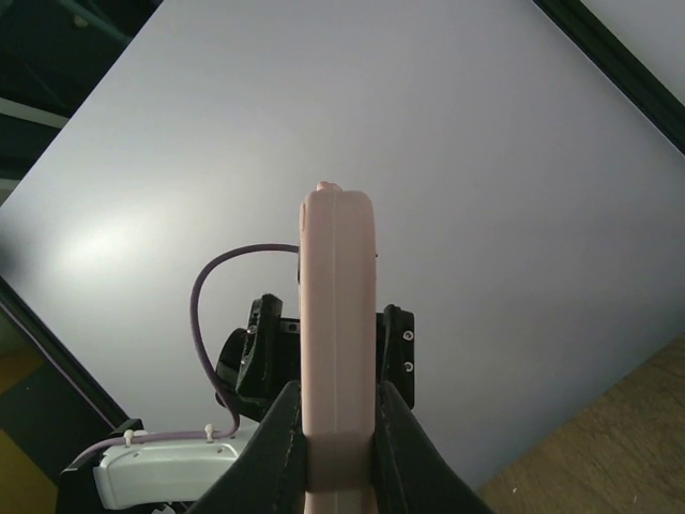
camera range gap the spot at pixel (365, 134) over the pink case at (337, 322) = 609 mm
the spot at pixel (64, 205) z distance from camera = 773 mm
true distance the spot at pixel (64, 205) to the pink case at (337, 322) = 882 mm
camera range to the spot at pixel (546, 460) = 580 mm
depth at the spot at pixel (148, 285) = 760 mm
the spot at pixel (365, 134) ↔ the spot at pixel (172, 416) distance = 619 mm
